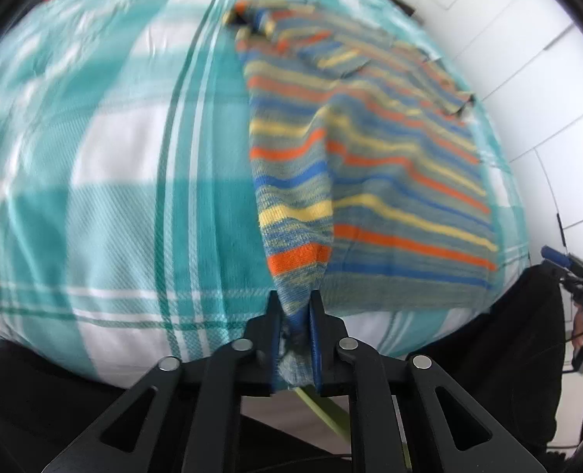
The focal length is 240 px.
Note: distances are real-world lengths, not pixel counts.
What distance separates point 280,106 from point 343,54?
17.3 cm

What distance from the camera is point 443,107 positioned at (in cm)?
30.8

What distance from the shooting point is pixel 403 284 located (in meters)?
0.188

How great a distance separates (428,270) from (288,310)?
16.1 cm

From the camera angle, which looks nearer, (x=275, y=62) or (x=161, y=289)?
(x=161, y=289)

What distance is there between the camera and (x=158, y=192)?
0.147m

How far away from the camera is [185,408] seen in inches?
2.32

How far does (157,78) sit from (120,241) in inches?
6.40

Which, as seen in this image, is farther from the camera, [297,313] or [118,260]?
[118,260]

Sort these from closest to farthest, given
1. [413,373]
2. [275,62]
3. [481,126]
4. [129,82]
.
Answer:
1. [413,373]
2. [129,82]
3. [275,62]
4. [481,126]

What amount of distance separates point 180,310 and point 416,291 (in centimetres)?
19.3

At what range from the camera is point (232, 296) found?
5.95 inches

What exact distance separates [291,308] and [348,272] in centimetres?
7.6

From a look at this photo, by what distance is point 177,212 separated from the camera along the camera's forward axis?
0.149 meters

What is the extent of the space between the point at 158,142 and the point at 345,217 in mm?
157

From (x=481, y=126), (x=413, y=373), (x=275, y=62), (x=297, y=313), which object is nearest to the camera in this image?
(x=413, y=373)

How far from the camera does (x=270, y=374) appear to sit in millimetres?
69

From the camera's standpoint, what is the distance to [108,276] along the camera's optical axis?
5.11 inches

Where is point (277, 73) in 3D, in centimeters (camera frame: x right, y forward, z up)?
(-1.5, 20.1, 16.5)

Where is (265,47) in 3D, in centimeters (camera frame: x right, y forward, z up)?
(-3.1, 21.5, 22.2)

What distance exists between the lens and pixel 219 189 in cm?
16.0

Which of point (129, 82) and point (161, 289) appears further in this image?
point (129, 82)

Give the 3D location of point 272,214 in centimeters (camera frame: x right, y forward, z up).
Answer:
(-1.1, 14.2, 1.3)
